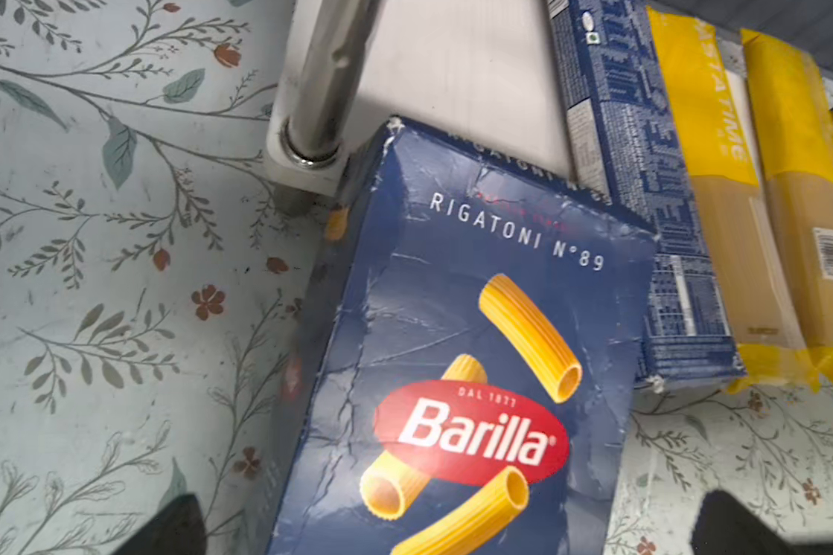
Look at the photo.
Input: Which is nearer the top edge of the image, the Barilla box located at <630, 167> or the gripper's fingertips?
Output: the Barilla box located at <630, 167>
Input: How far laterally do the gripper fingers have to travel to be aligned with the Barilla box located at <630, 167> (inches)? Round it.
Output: 4 right
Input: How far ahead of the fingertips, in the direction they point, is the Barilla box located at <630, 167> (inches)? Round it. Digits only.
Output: 8
